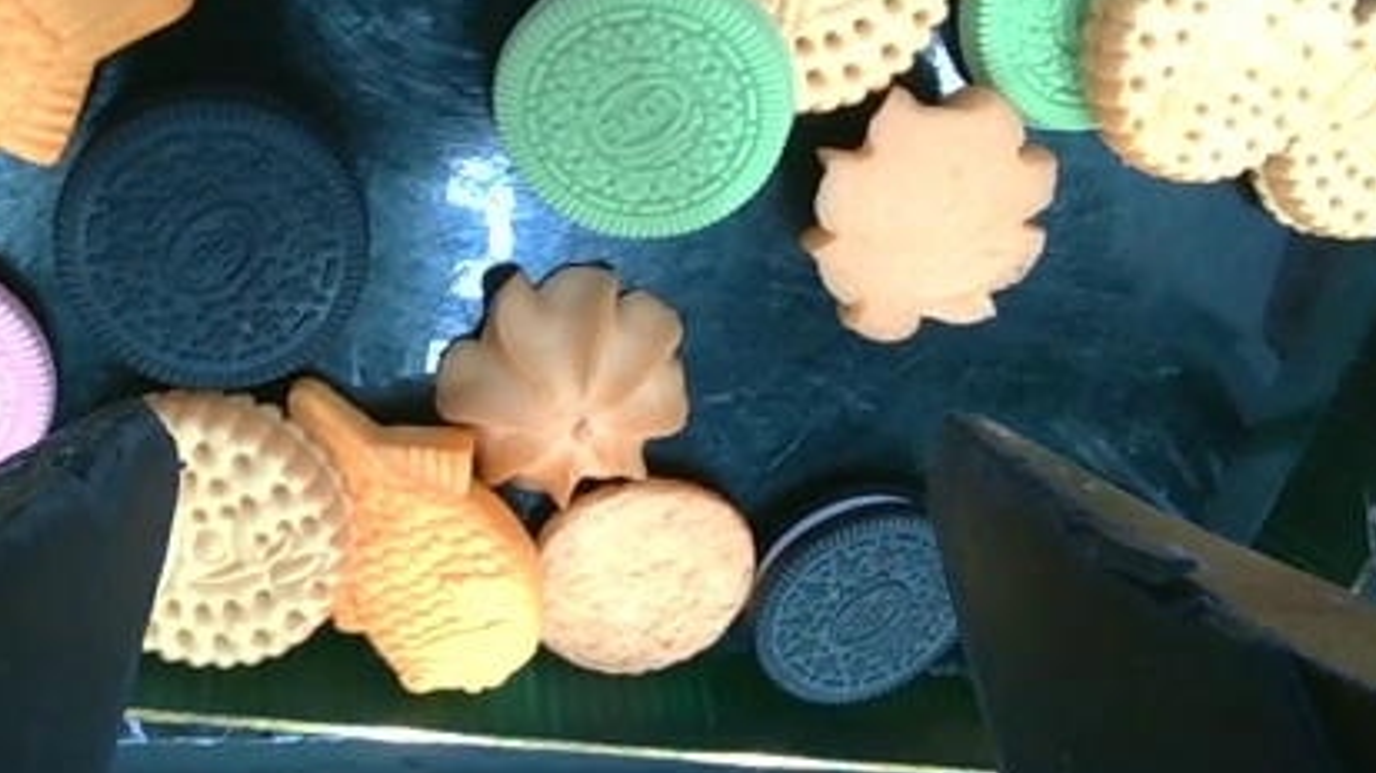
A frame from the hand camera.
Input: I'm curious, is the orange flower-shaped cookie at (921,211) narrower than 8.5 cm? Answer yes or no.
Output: Yes.
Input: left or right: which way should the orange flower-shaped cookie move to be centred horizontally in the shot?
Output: Left.
